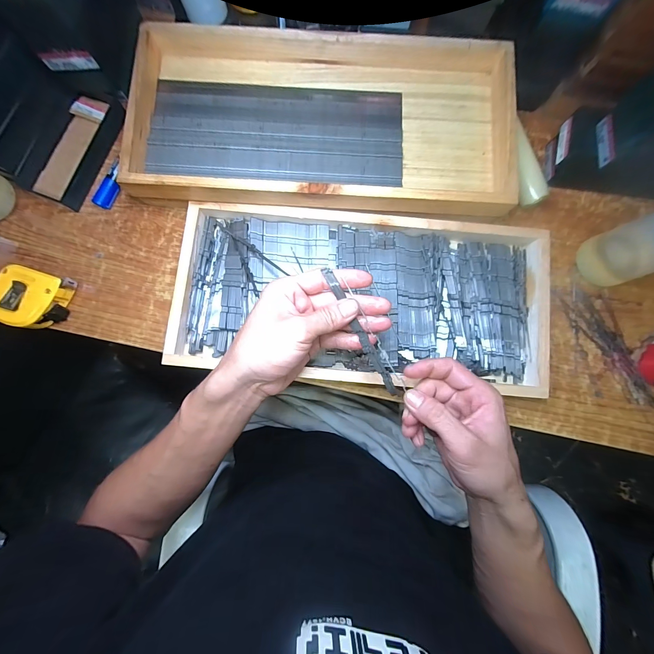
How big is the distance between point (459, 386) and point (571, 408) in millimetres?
190

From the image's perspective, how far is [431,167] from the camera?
34.6cm

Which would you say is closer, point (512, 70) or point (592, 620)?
point (512, 70)

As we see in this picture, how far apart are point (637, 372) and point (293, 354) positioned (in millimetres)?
416

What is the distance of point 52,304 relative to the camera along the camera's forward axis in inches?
13.15

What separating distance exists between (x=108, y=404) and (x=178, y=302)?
593 millimetres

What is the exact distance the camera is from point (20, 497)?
2.515ft

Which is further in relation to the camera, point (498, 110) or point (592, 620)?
point (592, 620)

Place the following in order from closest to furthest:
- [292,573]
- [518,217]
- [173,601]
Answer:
[173,601], [292,573], [518,217]

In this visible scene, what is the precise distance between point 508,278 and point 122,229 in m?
0.489

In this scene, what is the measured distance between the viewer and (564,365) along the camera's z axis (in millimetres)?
353

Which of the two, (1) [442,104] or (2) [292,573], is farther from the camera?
(1) [442,104]

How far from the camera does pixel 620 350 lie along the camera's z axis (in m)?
0.351

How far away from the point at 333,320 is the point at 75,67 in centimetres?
40.4

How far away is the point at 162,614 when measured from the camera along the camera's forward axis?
19.0 cm

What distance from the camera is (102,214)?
14.59 inches

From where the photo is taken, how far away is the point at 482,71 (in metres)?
0.356

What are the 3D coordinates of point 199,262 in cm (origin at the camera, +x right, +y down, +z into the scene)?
(-15.2, -7.8, 34.5)

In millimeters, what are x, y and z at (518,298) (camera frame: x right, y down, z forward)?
(232, -34, 350)

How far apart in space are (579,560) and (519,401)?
276mm

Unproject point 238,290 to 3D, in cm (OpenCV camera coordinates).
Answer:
(-10.2, -4.3, 33.2)

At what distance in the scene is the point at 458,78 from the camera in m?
0.361

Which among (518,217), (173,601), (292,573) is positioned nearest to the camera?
(173,601)
